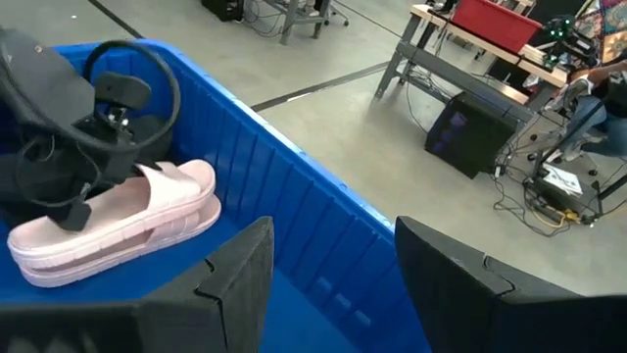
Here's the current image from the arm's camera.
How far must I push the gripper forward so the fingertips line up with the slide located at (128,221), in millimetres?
250 millimetres
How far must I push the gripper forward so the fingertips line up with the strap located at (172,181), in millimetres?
289 millimetres
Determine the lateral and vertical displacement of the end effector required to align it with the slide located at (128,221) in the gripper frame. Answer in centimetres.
left by 23.7 centimetres; down by 13.5 centimetres
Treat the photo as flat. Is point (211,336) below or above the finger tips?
below
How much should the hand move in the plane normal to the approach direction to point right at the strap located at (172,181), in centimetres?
left by 19.2 centimetres; down by 9.9 centimetres
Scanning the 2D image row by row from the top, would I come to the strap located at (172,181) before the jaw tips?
yes
